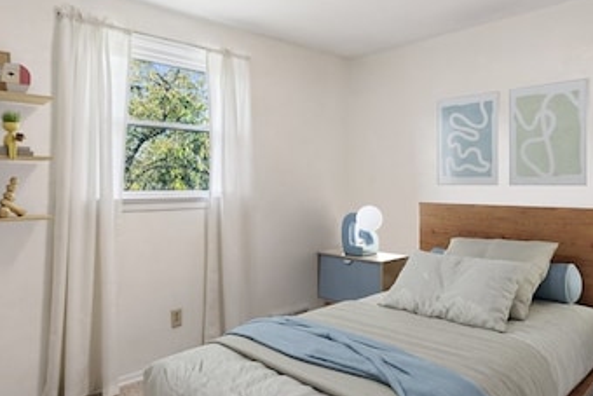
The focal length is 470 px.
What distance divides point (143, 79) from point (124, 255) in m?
1.22

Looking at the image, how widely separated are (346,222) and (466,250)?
42.3 inches

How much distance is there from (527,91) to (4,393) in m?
3.73

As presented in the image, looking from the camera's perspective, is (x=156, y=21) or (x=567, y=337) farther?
(x=156, y=21)

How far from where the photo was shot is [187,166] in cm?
350

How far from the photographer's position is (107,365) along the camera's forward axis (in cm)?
289

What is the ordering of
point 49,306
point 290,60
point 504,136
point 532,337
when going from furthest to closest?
point 290,60
point 504,136
point 49,306
point 532,337

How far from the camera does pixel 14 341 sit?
2678mm

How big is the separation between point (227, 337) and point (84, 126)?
1.52m

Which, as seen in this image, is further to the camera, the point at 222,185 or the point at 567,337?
the point at 222,185

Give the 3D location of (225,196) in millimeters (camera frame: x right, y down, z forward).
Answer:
(-520, -17, 3487)

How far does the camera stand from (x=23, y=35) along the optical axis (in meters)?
2.65

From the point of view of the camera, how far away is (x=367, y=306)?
2833 mm

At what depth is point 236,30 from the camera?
11.9 feet

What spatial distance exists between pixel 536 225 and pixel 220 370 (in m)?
2.28

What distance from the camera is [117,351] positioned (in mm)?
3081

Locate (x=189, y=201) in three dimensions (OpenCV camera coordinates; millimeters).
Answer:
(-776, 21, 3428)

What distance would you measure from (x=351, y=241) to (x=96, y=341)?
1.96 meters

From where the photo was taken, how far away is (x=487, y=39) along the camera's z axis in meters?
3.42

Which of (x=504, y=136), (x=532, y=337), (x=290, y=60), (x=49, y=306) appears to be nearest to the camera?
(x=532, y=337)

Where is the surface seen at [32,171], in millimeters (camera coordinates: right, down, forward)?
(-1502, -153, 2700)

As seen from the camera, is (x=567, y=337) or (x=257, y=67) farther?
(x=257, y=67)

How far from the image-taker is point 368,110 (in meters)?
4.31
